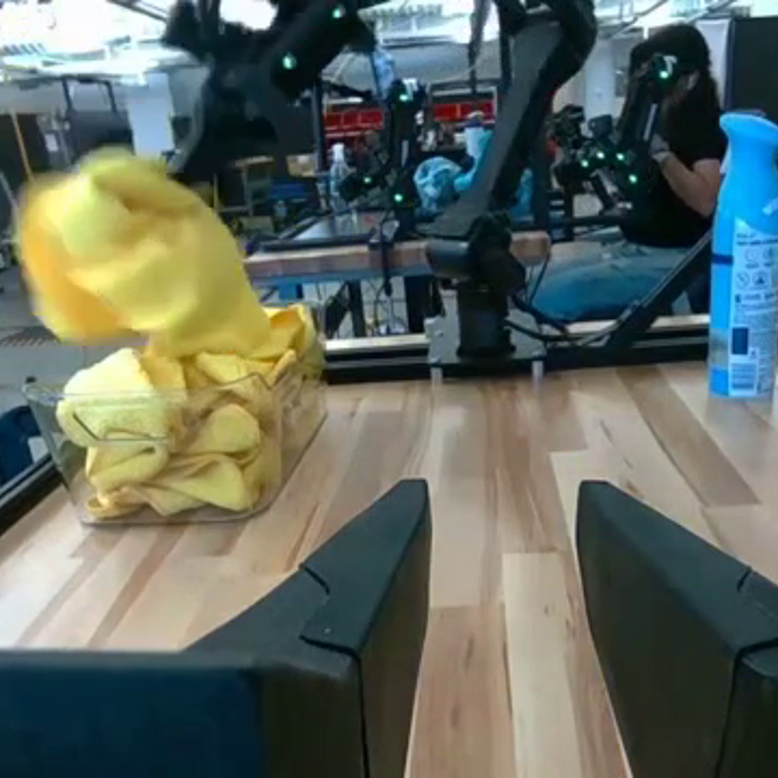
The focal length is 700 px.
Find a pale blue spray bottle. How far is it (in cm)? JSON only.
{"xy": [746, 260], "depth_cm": 58.0}
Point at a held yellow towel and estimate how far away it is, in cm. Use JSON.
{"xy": [143, 243], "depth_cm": 47.8}
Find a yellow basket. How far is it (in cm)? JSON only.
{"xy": [186, 441], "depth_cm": 49.2}
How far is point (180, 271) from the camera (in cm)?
48.9
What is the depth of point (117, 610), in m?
0.415
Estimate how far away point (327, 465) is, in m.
0.580
